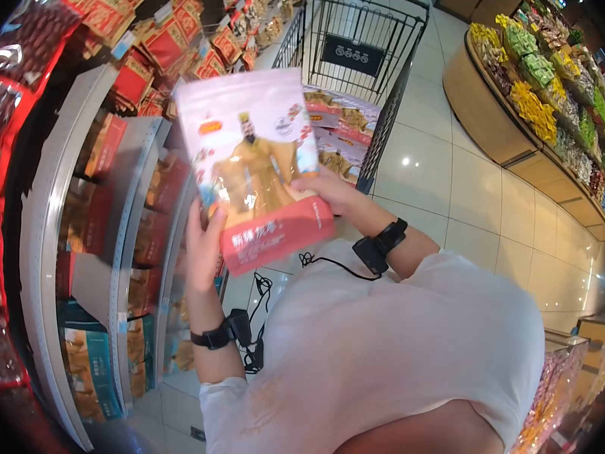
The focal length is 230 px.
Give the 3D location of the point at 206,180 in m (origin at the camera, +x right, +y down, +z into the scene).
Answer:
(-0.148, -0.071, 0.334)

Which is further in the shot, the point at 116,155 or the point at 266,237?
the point at 116,155

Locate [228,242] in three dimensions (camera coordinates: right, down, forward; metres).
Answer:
(-0.121, 0.026, 0.368)

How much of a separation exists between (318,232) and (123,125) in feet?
2.613

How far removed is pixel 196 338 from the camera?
1.092 ft

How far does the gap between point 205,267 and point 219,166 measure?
6.19 inches

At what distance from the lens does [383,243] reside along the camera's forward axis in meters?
0.387

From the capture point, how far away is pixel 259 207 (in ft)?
1.245

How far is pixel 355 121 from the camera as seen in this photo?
1027 millimetres

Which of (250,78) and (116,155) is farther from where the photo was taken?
(116,155)

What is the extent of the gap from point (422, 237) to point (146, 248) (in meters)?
0.937

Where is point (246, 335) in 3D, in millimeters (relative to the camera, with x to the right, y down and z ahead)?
(-99, 193, 376)

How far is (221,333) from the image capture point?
0.347 metres

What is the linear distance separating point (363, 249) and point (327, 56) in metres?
1.017

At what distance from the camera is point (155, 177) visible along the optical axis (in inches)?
30.25

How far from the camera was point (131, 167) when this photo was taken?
596 mm

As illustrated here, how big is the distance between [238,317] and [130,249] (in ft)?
1.626

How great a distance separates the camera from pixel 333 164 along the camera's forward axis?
94.8cm

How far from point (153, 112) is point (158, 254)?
0.661 m

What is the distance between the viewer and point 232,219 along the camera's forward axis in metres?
0.362
